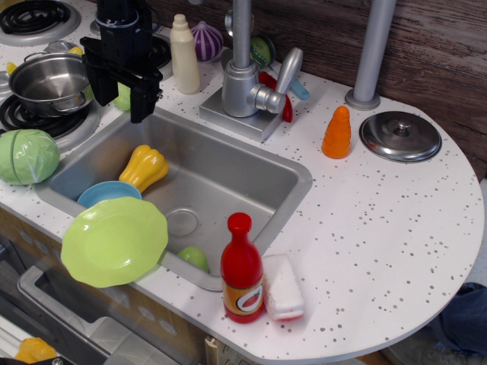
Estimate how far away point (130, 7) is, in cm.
42.4
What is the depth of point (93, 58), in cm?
48.4
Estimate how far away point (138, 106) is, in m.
0.477
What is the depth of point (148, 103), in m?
0.501
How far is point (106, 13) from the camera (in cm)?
42.4
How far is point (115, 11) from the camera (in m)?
0.420
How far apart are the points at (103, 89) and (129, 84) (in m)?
0.049
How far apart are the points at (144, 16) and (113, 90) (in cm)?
11.0
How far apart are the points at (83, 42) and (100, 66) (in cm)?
2.8
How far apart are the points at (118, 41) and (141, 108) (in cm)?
7.1
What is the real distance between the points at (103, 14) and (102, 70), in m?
0.078
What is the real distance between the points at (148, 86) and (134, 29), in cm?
5.6
